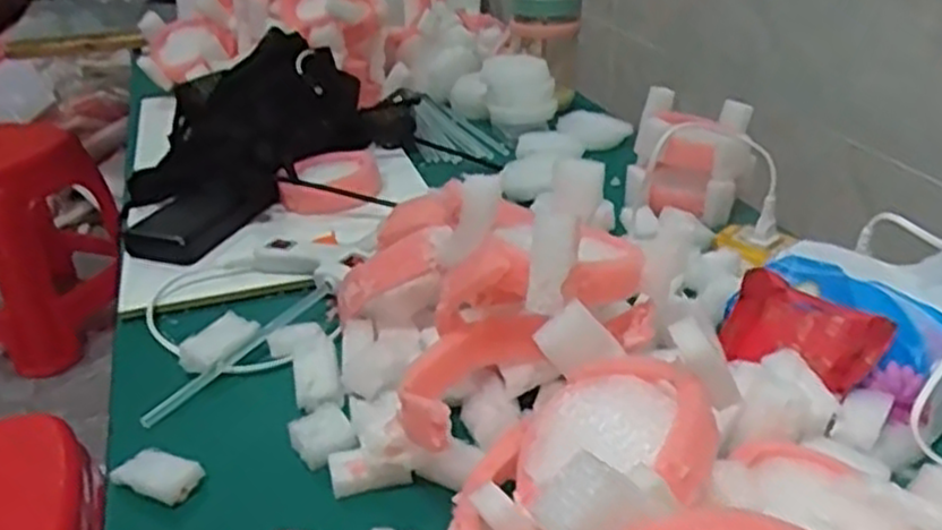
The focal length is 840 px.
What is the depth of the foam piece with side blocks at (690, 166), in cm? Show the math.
Endpoints: (739, 102), (708, 227)
True size ≈ 12.8 cm
Apparent size = √((739 - 708)² + (227 - 102)²) = 129 px
Distance = focal length × true size / apparent size = 840 × 12.8 / 129 = 83.3 cm
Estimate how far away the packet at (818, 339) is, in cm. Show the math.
Endpoints: (734, 304), (878, 363)
True size ≈ 10.2 cm
Apparent size = √((878 - 734)² + (363 - 304)²) = 156 px
Distance = focal length × true size / apparent size = 840 × 10.2 / 156 = 54.9 cm
